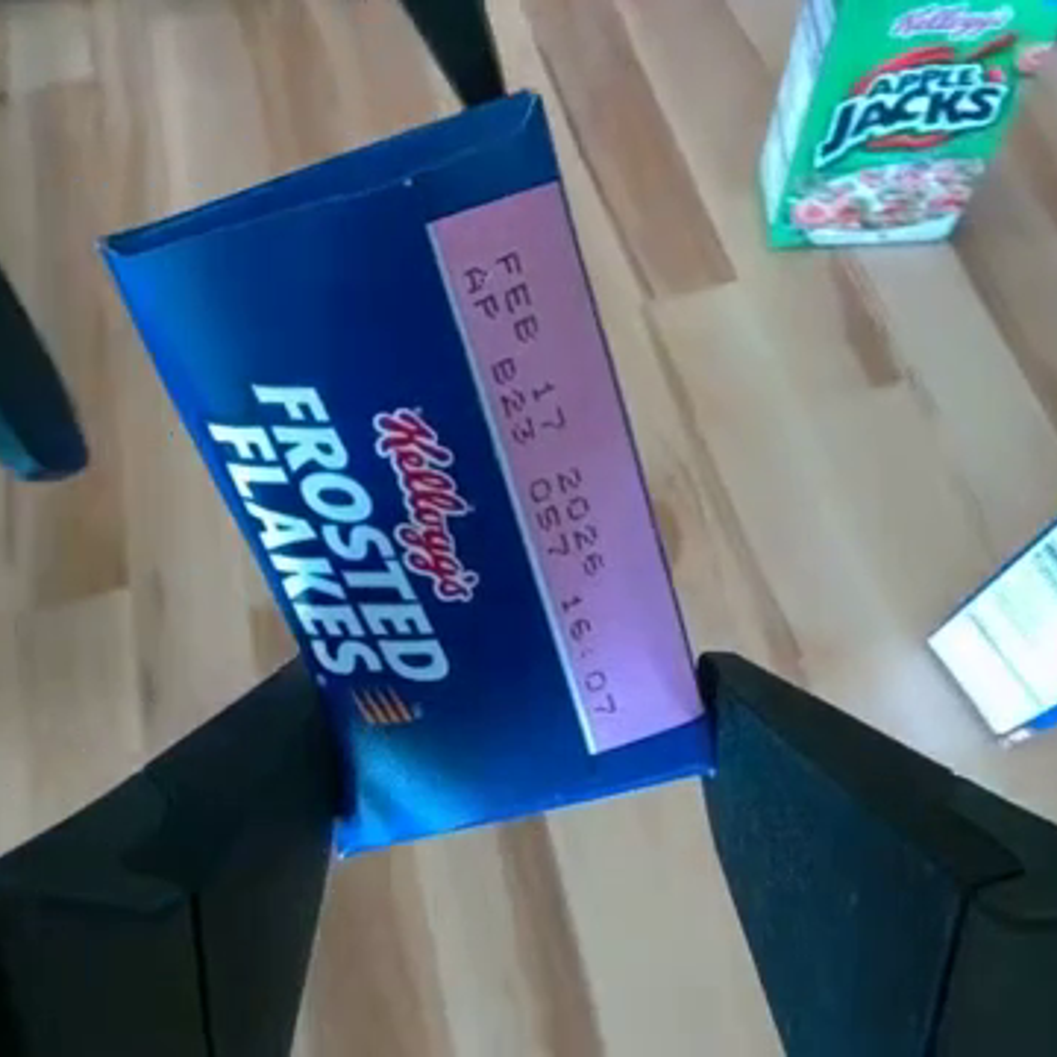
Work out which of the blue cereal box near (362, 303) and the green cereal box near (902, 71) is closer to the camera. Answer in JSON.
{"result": "blue cereal box"}

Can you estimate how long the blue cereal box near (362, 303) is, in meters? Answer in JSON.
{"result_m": 0.067}

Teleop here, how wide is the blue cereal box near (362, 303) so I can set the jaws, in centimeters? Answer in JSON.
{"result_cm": 3.8}

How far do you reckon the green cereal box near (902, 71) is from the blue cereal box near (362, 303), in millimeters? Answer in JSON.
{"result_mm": 314}

